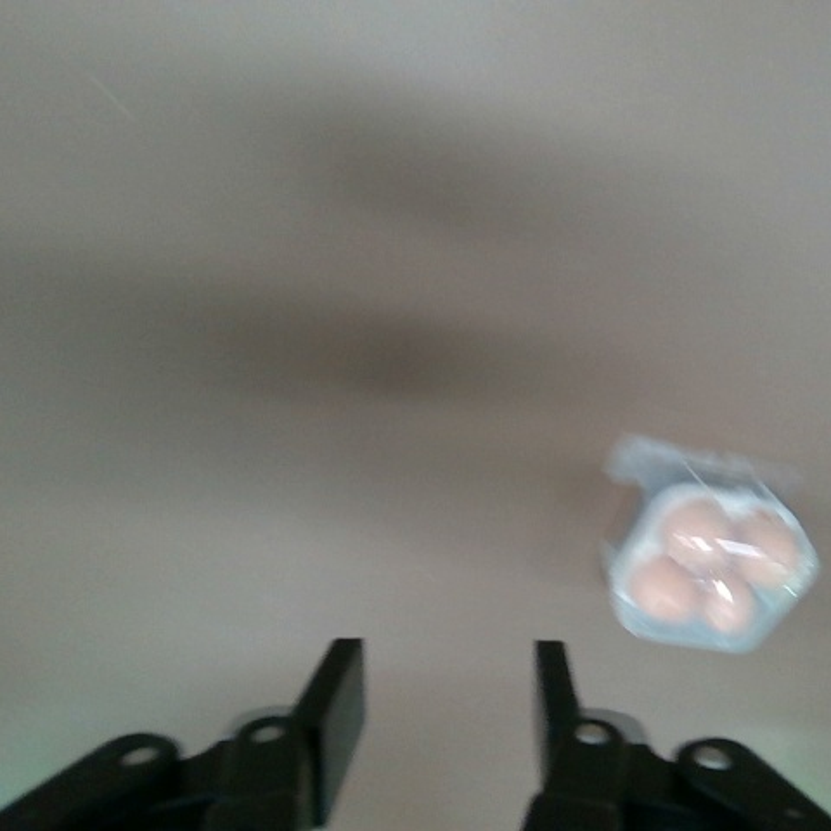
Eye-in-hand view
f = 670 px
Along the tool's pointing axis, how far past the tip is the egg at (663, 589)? ~23.9 cm
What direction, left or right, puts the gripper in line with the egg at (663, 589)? right
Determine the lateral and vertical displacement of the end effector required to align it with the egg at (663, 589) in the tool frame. right by 11.6 cm; down by 6.0 cm
